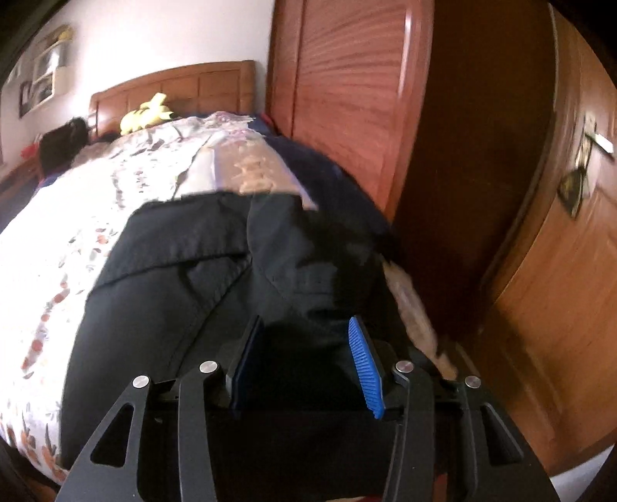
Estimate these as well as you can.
Q: closer to camera: point (222, 383) or point (376, 106)?
A: Point (222, 383).
Q: How far back from the lens is point (424, 178)?
A: About 32.5 centimetres from the camera.
Q: Looking at this photo, what's the depth of point (178, 286)?
A: 13.1 centimetres.
Q: What's the camera's distance to point (127, 129)?
A: Approximately 114.1 centimetres.
Q: For point (386, 390) and point (272, 333), whose distance to the camera is larger?
A: Point (272, 333) is the more distant one.
Q: How much distance lies between point (178, 286) and point (127, 129), point to point?
A: Best guess: 187.7 centimetres.
